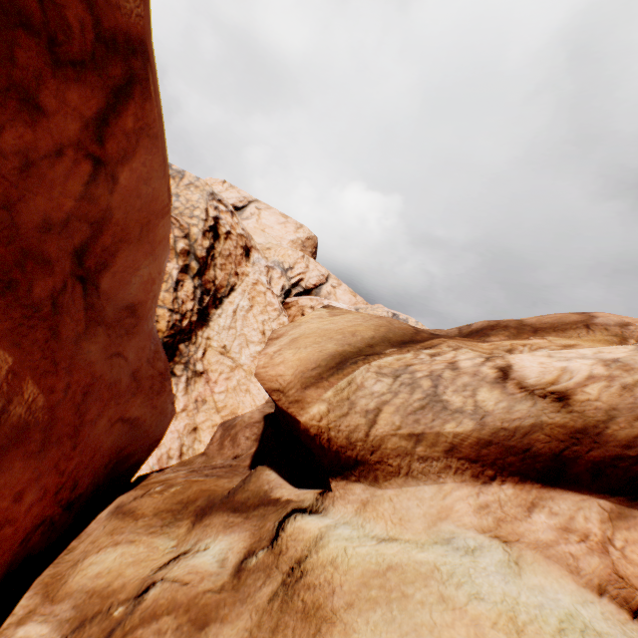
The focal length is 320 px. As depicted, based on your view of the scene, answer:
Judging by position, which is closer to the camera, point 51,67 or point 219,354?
point 51,67

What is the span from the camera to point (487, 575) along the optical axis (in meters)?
2.77

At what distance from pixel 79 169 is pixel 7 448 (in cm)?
301

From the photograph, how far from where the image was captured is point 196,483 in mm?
4988

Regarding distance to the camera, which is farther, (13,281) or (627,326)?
(627,326)

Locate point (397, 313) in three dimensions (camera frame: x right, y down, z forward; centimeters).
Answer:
(1002, -70, 4084)

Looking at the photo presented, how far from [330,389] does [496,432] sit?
6.05 ft

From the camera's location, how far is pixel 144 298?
5793 mm

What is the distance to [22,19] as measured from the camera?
259 centimetres

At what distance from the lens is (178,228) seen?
24625 millimetres

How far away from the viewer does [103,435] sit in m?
5.34

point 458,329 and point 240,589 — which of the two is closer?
point 240,589

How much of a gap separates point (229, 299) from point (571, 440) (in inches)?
1136

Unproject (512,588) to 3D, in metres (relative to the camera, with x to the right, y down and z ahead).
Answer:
(1.62, 2.25, 2.67)

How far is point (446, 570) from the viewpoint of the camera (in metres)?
2.78

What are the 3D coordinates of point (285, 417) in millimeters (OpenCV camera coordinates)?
(-428, 1259, 4090)

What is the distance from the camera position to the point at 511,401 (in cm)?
332

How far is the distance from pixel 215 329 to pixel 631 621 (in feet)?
92.1

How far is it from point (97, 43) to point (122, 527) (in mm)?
5729

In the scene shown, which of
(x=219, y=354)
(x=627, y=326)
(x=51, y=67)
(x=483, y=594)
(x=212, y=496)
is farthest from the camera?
(x=219, y=354)

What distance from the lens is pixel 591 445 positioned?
9.57 ft

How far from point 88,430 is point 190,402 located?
21.7 meters

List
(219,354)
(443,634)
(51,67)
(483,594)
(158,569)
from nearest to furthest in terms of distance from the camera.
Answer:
(443,634) → (483,594) → (51,67) → (158,569) → (219,354)
